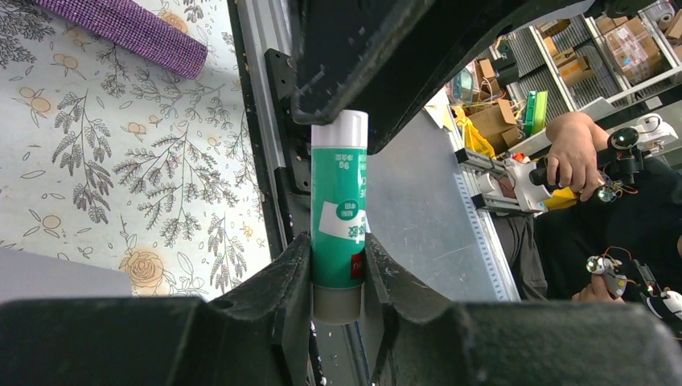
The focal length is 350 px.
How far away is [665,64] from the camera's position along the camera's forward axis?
2873 mm

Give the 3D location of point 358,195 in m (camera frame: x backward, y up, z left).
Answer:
(-0.116, 0.001, -0.005)

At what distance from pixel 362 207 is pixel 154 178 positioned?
23.6 centimetres

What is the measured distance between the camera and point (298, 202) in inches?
15.36

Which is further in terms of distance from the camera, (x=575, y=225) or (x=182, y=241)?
(x=575, y=225)

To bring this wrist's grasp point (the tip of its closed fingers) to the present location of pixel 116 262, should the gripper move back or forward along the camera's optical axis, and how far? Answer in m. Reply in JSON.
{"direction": "forward", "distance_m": 0.095}

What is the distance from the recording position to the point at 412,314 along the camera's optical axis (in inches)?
2.55

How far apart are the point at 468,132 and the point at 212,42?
2772 millimetres

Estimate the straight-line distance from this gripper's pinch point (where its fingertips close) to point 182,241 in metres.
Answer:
0.187

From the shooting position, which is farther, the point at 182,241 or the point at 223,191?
the point at 223,191

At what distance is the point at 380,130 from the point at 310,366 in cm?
26.8

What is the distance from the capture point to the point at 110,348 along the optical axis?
3.1 cm

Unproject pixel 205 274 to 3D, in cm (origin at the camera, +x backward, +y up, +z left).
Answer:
(-28.6, -6.5, 11.4)

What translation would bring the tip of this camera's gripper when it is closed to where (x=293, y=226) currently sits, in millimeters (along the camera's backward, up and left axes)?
(-223, -13, 51)

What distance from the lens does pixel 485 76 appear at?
3259 mm

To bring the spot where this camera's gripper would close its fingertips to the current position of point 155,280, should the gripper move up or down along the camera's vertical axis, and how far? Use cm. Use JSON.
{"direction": "down", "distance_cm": 4.4}

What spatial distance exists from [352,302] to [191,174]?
0.243m

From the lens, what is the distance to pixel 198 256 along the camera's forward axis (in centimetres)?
28.8

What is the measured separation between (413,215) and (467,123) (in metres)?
2.629

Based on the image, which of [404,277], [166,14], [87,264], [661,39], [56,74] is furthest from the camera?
[661,39]

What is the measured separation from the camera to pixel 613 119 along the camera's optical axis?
317.6 cm

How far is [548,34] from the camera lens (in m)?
3.534

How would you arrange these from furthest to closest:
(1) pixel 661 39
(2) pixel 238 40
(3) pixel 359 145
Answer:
(1) pixel 661 39, (2) pixel 238 40, (3) pixel 359 145

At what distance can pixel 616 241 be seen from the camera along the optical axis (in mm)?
916

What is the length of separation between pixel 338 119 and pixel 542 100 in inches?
142.59

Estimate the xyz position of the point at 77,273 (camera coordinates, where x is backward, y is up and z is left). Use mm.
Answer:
(-222, -50, 172)

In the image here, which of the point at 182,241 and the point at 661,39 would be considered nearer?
the point at 182,241
